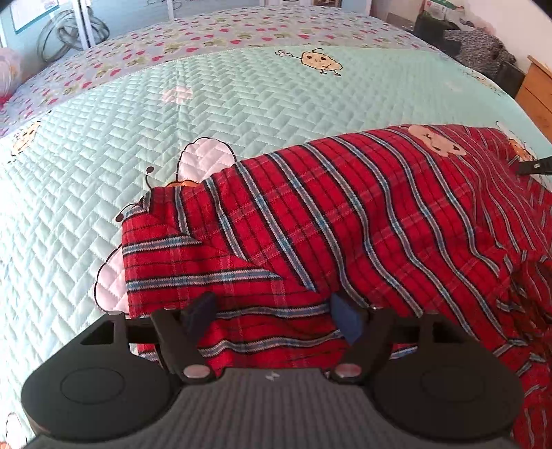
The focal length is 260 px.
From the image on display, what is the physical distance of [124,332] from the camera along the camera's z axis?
0.075 meters

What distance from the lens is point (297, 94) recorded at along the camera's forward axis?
0.909 ft

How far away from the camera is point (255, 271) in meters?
0.134

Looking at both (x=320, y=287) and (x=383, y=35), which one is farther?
(x=383, y=35)

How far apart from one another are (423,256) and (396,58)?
19.68 inches

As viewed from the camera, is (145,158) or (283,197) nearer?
(283,197)

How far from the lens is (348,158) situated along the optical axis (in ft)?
0.506

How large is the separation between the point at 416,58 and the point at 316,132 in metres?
0.463

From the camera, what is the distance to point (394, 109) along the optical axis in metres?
0.279

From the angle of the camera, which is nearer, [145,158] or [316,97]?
[145,158]

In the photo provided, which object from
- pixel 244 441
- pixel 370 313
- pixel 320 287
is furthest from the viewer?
pixel 320 287

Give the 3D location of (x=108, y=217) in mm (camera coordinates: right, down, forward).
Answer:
(-122, -12, 162)

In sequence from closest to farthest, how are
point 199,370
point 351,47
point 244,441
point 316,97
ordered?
point 244,441
point 199,370
point 316,97
point 351,47

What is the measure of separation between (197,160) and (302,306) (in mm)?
151

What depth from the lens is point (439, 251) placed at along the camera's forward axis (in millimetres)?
143

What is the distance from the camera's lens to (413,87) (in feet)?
1.074

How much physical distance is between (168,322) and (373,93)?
14.08 inches

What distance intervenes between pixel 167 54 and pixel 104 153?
1.085 ft

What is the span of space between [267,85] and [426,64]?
1.397ft

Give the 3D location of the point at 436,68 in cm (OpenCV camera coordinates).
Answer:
(37.6, -38.0, 40.5)

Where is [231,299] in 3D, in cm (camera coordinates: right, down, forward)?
(-2.1, 3.3, 12.6)

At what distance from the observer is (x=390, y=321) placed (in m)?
0.084

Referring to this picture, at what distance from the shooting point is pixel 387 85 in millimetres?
319
